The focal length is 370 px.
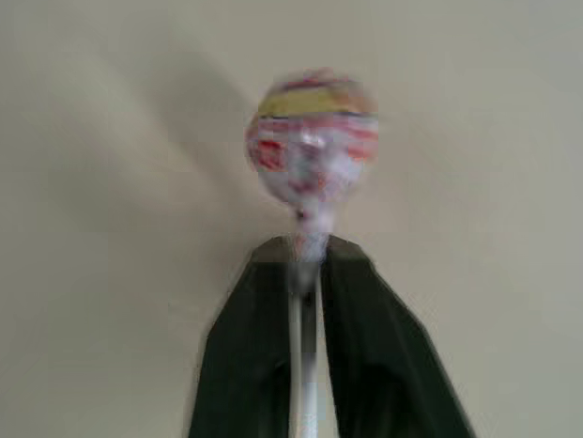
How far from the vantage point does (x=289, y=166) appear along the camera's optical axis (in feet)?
0.244

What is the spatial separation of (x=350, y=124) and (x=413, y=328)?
0.040m

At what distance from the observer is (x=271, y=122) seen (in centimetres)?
7.4

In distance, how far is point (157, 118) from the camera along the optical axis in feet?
0.372

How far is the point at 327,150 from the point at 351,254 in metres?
0.023

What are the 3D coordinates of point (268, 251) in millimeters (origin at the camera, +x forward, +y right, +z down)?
(81, -5, 7)

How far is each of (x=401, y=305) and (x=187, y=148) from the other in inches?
3.07

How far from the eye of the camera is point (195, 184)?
0.363 ft

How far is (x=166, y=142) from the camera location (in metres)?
0.113

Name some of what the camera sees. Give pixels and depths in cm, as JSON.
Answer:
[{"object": "white-stick lollipop", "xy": [312, 141], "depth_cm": 7.2}]

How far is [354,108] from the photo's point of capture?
75 millimetres

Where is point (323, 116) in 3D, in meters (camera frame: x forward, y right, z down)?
(0.072, 0.006, -0.020)

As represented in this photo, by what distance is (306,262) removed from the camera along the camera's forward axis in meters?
0.083

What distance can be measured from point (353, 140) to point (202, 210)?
0.054m

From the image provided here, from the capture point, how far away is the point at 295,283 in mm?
84
